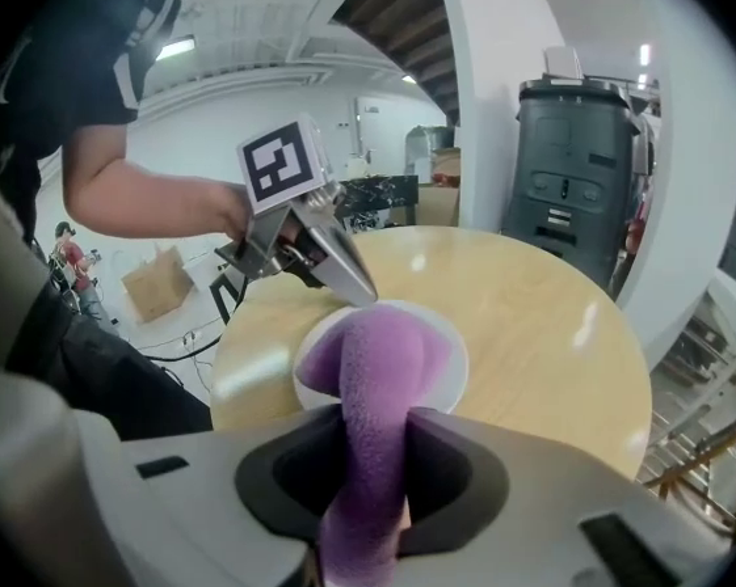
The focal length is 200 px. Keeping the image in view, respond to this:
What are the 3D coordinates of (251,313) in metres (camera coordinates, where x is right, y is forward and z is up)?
(-0.166, 0.260, -0.027)

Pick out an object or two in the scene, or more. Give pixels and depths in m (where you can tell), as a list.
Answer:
- purple cloth [379, 367]: 0.088 m
- plate [451, 359]

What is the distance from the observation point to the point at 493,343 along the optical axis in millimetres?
169

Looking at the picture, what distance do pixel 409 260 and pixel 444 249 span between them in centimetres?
8.2

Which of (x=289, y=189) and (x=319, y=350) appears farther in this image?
(x=289, y=189)

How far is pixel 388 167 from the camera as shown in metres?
3.30

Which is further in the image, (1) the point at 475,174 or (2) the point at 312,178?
(1) the point at 475,174

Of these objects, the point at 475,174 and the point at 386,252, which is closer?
the point at 386,252

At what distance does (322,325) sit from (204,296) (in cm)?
275.3

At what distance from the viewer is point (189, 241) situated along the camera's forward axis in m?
1.94

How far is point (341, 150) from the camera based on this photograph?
111.69 inches

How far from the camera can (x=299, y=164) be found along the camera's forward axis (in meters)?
0.14

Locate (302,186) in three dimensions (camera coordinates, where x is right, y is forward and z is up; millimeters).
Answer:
(-50, 142, 83)

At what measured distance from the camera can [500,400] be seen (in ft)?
0.41

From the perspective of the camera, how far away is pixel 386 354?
0.09 metres

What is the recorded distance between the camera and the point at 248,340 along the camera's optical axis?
0.21 metres

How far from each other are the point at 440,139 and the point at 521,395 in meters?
2.30

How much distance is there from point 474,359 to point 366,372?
12.3 centimetres
